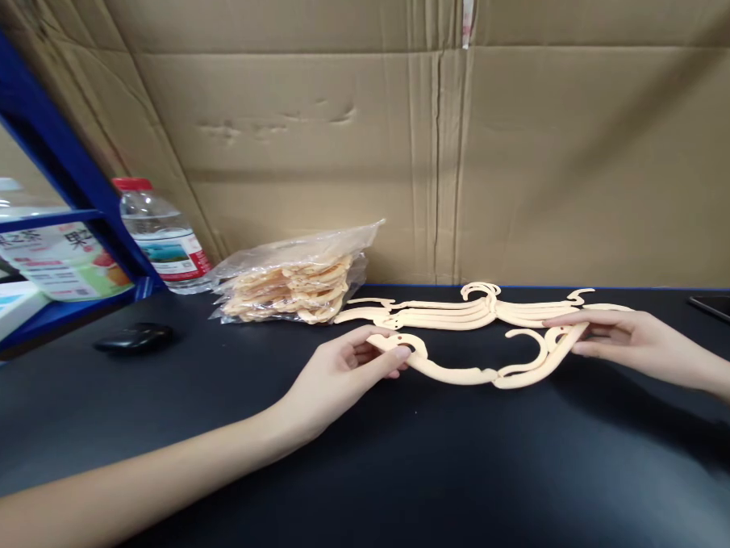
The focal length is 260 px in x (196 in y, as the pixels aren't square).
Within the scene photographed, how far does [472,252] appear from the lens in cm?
40.9

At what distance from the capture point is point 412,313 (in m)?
0.368

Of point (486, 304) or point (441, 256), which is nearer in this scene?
point (486, 304)

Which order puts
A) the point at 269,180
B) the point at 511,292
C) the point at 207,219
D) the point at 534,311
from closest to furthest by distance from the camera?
1. the point at 534,311
2. the point at 511,292
3. the point at 269,180
4. the point at 207,219

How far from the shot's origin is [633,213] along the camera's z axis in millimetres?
298

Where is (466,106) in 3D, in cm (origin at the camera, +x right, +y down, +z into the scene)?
(12.8, -28.5, 30.2)

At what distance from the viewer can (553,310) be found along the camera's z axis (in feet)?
1.080

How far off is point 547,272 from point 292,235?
0.462 meters

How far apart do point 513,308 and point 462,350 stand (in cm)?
12.2

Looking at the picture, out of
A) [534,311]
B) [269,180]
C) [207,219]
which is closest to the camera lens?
[534,311]

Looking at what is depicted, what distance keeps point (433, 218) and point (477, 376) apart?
0.311 m

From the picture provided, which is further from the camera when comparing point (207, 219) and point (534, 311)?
point (207, 219)

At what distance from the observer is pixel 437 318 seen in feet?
1.133

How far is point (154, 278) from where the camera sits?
55.0cm

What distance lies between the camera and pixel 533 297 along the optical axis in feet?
1.211

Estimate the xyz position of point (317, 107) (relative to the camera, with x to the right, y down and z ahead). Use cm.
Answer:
(-5.9, -29.9, 37.5)

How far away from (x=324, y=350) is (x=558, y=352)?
222mm

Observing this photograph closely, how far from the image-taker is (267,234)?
509 mm

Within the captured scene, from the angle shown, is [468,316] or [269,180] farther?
[269,180]

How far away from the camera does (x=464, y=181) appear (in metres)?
0.350

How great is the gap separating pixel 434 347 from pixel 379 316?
0.097 m

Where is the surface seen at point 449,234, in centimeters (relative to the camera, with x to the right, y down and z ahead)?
(13.9, -8.7, 40.5)

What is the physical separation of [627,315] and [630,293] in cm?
30.1
